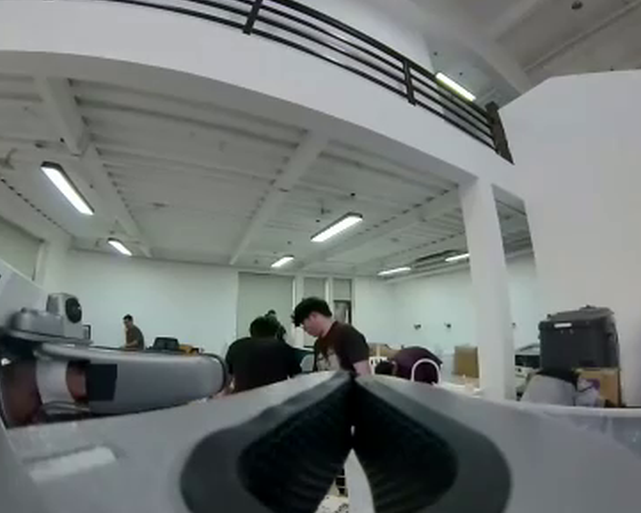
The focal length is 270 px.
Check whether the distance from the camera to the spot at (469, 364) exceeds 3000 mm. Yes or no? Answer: yes
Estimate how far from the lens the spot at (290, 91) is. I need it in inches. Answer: 56.9
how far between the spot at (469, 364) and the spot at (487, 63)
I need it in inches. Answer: 231.6
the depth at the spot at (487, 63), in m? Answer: 3.379
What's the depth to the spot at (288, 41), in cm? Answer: 171.3
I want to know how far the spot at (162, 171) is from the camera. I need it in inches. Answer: 103.1
